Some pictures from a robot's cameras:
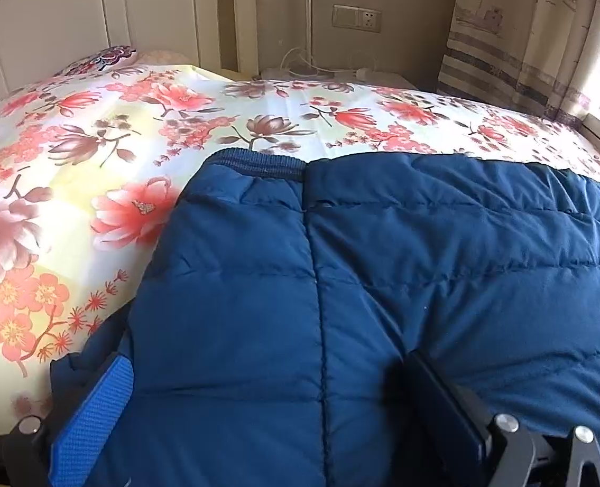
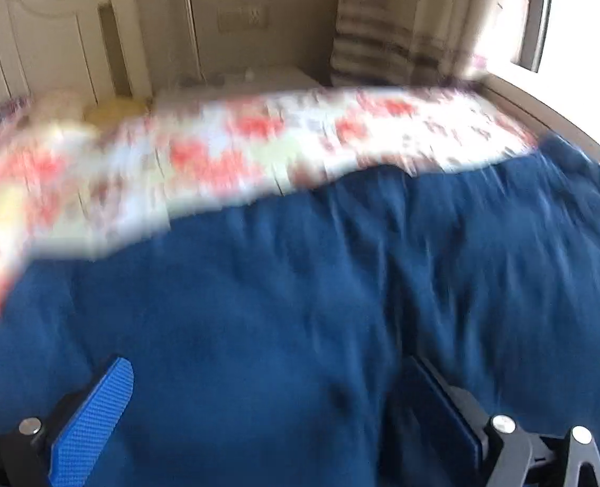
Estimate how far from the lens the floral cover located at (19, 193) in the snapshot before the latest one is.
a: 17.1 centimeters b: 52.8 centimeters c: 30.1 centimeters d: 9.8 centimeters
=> a
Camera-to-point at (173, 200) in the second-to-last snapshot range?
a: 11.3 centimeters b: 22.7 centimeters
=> b
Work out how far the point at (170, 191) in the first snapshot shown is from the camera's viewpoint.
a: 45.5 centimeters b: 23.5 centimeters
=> b
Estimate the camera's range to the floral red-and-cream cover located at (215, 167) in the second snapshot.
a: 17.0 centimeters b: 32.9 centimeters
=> b
